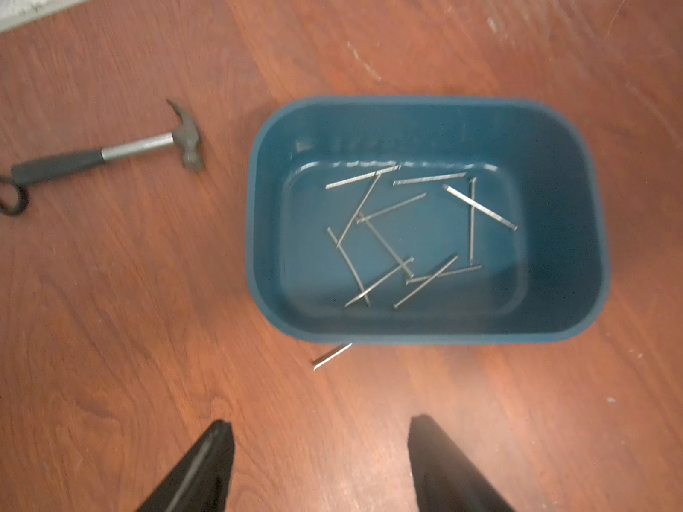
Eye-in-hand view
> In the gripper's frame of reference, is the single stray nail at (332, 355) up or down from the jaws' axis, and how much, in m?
Move 0.091 m down.
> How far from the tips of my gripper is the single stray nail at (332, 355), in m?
It measures 0.152 m.
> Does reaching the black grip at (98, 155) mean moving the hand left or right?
Left, I think.
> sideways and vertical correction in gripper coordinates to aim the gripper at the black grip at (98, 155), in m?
It's 0.207 m left and 0.050 m up in the gripper's frame.
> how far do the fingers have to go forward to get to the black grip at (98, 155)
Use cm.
That'd be 21.3 cm.
